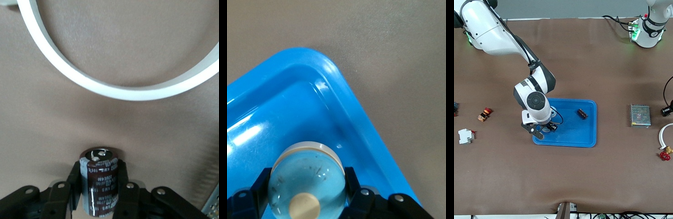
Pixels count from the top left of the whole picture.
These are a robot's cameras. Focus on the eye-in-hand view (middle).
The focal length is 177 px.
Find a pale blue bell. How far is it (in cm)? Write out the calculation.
Location: (307, 182)
Endpoints: (269, 180), (345, 180)
Size in the image = 345 - 269 = 76 px
Real size ~ 5.3 cm
Depth = focal length * real size / size in the image = 177 * 5.3 / 76 = 12.3 cm
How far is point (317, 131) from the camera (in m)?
0.169
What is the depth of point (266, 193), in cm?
13.3
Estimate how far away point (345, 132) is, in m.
0.166
